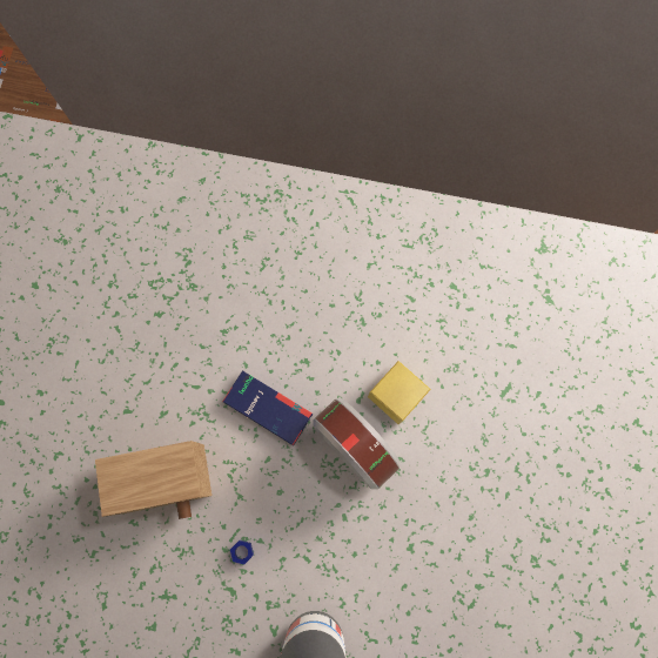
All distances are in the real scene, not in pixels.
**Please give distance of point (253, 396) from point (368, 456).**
14.0 cm

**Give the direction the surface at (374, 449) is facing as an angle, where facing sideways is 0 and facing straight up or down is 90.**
70°

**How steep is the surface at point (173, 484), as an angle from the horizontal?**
0°

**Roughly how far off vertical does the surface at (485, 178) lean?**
0°

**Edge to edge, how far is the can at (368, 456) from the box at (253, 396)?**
1.4 cm

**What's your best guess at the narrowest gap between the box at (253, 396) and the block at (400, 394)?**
5.6 cm

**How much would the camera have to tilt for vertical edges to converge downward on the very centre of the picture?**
12°

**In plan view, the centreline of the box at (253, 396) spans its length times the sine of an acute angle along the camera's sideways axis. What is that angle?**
59°

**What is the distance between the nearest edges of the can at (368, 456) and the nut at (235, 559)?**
11.5 cm

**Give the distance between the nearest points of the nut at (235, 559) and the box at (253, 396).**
9.7 cm

